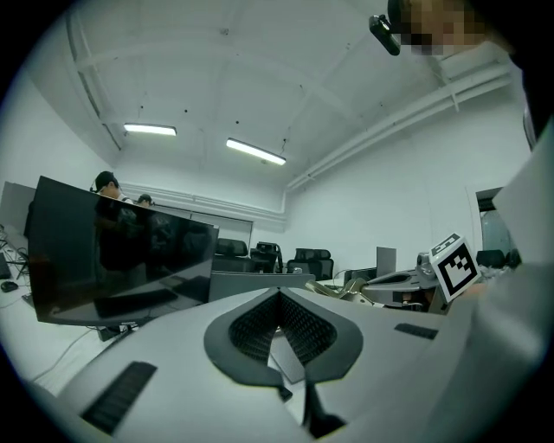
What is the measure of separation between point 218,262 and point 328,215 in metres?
2.29

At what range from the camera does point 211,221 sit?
11.368 feet

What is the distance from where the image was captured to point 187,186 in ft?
9.80

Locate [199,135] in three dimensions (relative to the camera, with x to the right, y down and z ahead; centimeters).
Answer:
(-174.8, -201.3, 241.9)

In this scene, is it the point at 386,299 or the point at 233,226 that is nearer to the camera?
the point at 386,299

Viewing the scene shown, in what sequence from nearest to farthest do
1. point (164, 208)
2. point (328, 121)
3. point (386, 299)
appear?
point (386, 299) < point (328, 121) < point (164, 208)

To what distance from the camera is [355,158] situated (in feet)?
7.13

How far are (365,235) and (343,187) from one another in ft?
3.54

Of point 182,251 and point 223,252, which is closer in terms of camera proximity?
point 182,251

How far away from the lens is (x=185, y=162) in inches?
117.25

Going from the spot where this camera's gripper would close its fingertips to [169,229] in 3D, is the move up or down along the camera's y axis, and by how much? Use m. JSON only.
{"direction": "up", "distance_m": 0.032}

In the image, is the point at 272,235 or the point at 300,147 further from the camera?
the point at 272,235

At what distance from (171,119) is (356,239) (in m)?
4.33

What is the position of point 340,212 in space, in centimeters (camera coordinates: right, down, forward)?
(125.4, -20.5, 237.7)

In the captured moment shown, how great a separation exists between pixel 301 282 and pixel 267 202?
3329 mm

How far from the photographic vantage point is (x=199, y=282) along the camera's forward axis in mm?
442

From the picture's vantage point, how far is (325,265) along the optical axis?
83.37 inches

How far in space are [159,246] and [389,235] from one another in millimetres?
2259

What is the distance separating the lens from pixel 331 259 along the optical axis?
7.143ft

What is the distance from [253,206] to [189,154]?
2347 millimetres

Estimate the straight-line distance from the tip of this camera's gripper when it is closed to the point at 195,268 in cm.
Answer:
45.9

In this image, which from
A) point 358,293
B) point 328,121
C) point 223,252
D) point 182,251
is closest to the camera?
point 358,293

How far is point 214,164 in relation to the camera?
10.858 feet

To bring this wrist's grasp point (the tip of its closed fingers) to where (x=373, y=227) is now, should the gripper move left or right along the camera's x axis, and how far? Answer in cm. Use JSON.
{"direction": "right", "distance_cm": 148.6}

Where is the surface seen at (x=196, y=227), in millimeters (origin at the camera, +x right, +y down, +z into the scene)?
(-285, 18, 432)

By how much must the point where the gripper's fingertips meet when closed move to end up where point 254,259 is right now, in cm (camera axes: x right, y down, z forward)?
(-42.5, 64.1, 232.5)

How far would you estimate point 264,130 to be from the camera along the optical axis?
2.38 metres
